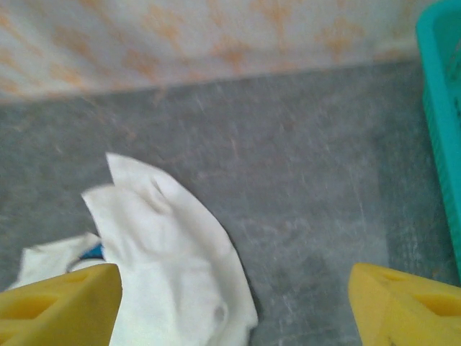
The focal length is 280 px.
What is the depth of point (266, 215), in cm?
34.2
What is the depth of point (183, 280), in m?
0.293
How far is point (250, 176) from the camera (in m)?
0.363
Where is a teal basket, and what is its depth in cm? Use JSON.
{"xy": [439, 24], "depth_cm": 26.1}
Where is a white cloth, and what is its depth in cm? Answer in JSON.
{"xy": [186, 297], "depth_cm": 28.3}
